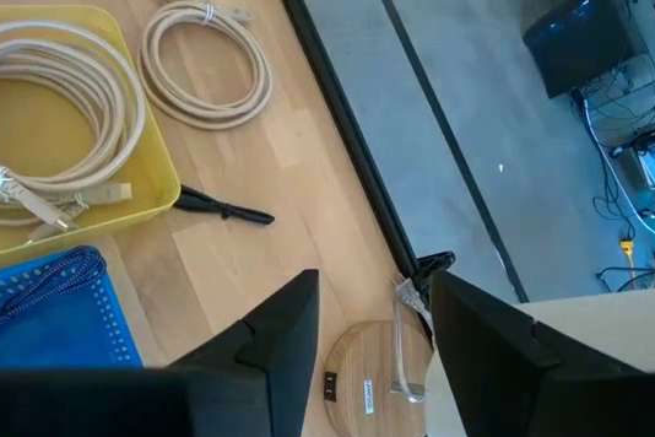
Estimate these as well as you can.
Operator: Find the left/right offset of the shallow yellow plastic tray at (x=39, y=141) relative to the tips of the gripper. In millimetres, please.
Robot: left: 277
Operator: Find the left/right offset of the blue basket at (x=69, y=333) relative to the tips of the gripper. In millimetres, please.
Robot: left: 231
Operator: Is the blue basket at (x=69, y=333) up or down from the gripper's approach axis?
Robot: down
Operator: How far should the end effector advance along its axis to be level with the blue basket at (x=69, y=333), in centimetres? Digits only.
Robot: 17.1
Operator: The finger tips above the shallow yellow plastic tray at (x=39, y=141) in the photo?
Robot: no
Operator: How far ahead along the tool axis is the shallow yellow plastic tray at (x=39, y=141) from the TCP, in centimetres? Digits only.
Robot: 25.3
